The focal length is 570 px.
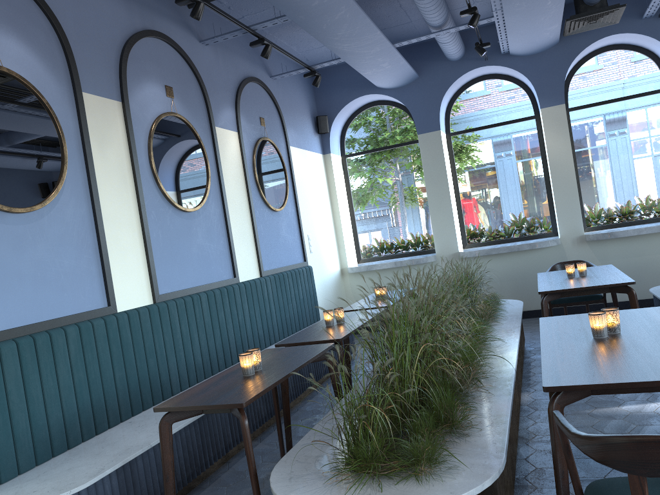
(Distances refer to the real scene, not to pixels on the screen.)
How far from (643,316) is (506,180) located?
5201 millimetres

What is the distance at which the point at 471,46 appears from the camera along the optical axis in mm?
7606

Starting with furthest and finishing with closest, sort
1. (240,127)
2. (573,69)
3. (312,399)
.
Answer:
1. (573,69)
2. (240,127)
3. (312,399)

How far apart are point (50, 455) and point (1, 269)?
3.48ft

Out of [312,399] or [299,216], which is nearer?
[312,399]

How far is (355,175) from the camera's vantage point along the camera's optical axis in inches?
345

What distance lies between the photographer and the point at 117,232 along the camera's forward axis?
13.3 ft

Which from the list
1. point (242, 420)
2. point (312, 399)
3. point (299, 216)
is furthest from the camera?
point (299, 216)

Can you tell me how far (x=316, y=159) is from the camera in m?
8.06

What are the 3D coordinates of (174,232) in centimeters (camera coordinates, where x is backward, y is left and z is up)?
(-468, 127, 12)

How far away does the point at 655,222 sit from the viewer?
7420 mm

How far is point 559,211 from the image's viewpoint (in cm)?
736

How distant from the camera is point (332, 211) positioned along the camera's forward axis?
330 inches

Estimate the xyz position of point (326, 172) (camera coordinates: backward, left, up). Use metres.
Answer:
(-8.40, 0.05, 1.10)

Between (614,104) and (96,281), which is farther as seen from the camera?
(614,104)

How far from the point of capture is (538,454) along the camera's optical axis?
3.32 meters

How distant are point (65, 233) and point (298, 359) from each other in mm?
1678

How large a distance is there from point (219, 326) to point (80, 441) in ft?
5.70

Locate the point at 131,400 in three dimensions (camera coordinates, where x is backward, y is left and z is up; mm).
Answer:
(-3825, 1326, -1024)

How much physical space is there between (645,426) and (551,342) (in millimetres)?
1256

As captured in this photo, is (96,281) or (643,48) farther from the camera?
(643,48)

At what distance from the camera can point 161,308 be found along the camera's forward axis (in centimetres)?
426

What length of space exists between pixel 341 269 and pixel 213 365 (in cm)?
384
